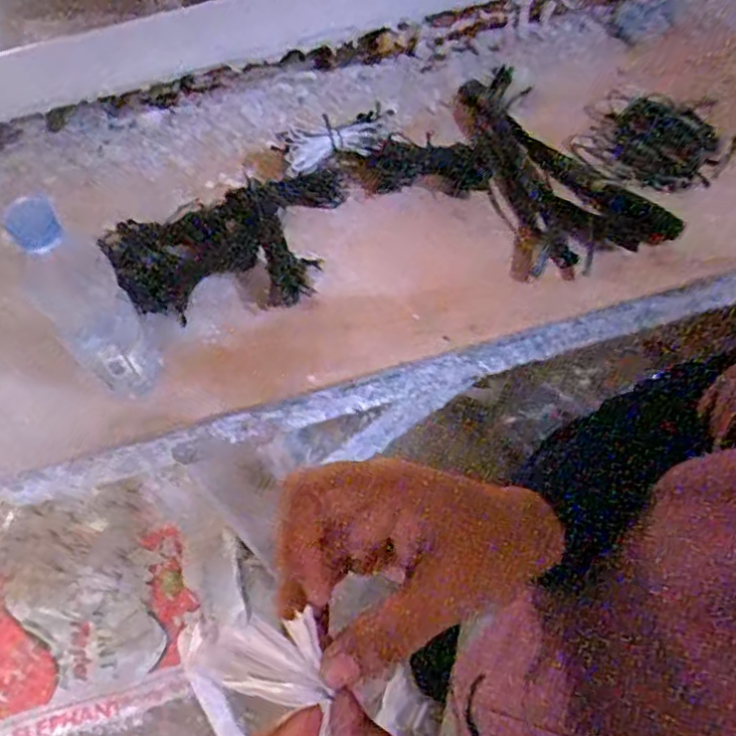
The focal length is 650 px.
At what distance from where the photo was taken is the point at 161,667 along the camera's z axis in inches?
48.20

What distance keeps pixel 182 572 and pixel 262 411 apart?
0.800 metres

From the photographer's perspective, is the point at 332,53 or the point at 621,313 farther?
the point at 332,53

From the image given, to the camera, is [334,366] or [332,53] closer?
[334,366]

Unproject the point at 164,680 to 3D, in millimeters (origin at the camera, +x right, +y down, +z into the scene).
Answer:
(-382, 585, 1216)

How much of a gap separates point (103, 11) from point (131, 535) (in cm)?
144.7

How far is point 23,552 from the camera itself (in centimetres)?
129.8

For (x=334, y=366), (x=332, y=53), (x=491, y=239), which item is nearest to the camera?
(x=334, y=366)

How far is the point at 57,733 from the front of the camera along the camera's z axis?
118.2 cm

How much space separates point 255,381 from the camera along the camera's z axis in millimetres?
638

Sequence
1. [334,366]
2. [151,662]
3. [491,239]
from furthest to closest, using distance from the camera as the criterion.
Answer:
[151,662]
[491,239]
[334,366]

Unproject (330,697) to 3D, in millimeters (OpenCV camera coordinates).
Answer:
(-13, 113, 224)

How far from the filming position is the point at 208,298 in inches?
26.23

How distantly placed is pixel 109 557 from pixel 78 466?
776 mm

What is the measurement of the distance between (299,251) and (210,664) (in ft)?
2.981

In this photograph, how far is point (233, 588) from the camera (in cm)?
130.0

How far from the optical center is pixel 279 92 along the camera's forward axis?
0.819m

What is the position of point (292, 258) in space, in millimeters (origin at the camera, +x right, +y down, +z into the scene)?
(-79, -114, 673)

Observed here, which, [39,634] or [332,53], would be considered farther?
[39,634]

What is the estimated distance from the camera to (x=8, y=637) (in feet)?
4.072

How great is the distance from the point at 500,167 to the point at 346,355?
0.939 feet

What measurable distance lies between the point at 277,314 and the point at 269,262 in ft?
0.177

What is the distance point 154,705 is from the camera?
3.935ft
